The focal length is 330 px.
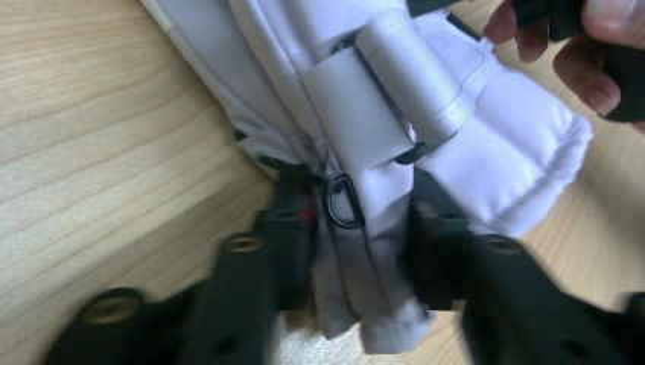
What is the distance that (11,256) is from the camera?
7.9 cm

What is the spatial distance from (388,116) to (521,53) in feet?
0.472

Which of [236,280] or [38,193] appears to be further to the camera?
[38,193]

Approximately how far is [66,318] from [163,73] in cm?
7.7

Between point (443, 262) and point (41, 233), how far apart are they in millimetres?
99

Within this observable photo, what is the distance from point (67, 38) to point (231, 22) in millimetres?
59

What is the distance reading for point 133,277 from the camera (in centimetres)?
8.9

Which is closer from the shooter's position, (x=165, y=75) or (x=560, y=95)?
(x=165, y=75)

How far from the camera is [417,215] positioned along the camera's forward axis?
0.081 metres

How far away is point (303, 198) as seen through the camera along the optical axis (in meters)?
0.086

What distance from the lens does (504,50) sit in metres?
0.227

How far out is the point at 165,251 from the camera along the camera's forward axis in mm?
95

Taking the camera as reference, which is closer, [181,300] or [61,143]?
[181,300]

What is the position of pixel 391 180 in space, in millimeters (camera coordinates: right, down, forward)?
(18, -1, 86)

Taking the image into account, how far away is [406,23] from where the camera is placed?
75 millimetres

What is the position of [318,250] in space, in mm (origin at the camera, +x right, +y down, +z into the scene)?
(-1, 18, 87)

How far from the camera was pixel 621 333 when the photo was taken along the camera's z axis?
5.4 cm

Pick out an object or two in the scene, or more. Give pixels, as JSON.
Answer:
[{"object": "small black ring", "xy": [344, 199]}]
